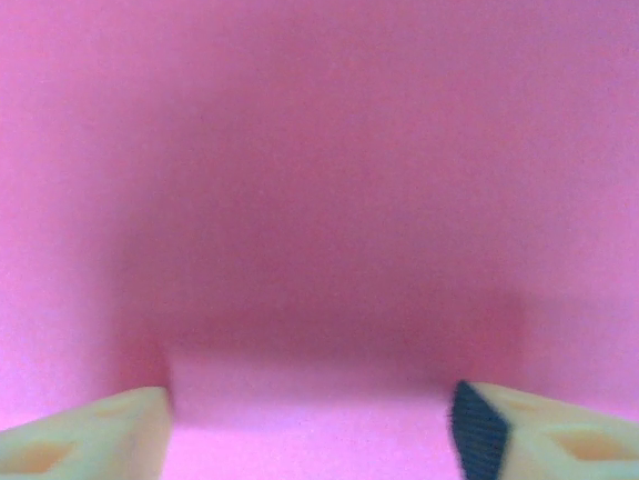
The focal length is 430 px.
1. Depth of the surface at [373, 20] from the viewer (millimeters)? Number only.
84
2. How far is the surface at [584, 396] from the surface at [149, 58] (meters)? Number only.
0.122
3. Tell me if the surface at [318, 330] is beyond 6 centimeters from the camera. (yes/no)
Yes
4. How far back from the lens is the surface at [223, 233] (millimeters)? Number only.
92
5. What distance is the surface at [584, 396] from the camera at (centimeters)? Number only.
10.4
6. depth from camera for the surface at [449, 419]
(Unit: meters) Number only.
0.097
